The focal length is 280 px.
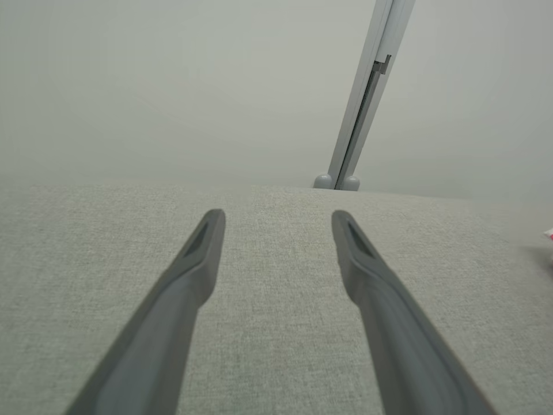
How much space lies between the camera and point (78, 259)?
198 mm

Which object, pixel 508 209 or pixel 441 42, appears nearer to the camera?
pixel 508 209

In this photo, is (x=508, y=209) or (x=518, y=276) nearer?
(x=518, y=276)

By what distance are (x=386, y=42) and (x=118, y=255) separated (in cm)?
54.6

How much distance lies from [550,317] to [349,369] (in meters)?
0.178

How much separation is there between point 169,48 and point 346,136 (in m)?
0.373

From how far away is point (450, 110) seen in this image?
1.889 feet

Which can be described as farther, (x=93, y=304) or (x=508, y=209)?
(x=508, y=209)

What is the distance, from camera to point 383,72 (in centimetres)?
52.6

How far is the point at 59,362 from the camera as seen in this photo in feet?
0.466

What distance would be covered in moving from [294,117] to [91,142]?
0.396 m

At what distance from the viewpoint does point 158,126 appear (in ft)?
1.776

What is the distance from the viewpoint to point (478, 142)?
0.626 meters

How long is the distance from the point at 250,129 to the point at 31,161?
0.437 m

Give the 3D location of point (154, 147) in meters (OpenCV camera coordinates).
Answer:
(-0.243, -0.119, 0.565)

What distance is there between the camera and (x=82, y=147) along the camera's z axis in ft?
1.809

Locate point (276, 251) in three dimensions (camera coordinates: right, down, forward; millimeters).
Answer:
(0, 35, 230)

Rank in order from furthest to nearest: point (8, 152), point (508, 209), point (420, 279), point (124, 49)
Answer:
point (8, 152) > point (124, 49) > point (508, 209) > point (420, 279)

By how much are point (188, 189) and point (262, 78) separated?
0.306m

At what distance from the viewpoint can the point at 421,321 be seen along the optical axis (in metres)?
0.063

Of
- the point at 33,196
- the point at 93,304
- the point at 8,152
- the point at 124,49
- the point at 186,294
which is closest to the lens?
the point at 186,294

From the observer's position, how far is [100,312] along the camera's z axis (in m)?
0.167

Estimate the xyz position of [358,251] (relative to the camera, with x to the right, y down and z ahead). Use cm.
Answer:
(2.4, 1.3, 8.3)
